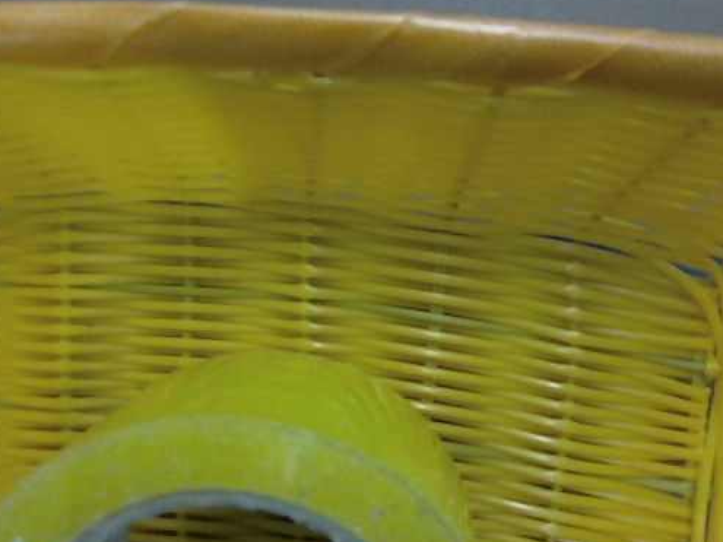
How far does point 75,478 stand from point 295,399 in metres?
0.04

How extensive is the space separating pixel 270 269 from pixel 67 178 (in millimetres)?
58

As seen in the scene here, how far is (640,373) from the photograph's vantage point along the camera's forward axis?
185mm

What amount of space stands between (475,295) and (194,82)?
94mm

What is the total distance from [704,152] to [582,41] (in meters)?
0.04

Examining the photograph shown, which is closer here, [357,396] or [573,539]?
[357,396]

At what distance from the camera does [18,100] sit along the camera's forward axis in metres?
0.15

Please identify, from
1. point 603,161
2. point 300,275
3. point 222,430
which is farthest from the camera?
point 300,275

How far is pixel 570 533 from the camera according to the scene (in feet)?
0.62

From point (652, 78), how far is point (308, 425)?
89 mm

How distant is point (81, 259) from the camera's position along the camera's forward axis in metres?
0.19

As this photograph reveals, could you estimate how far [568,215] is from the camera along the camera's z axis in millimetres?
175

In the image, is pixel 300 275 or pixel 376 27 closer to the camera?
pixel 376 27

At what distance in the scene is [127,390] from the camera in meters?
0.19

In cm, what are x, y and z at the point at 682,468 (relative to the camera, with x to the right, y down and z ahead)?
(8.9, 5.5, 18.5)

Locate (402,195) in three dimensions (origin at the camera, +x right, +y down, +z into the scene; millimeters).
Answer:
(11, -20, 178)

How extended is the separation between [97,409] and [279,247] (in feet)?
0.23

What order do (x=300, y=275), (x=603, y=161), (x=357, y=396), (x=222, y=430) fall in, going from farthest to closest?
(x=300, y=275)
(x=603, y=161)
(x=357, y=396)
(x=222, y=430)

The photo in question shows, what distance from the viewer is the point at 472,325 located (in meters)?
0.19

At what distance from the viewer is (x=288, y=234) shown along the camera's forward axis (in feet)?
0.62

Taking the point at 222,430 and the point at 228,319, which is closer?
the point at 222,430

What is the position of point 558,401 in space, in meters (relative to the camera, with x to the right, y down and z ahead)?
(0.055, 0.036, 0.187)

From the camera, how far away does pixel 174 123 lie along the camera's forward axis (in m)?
0.15
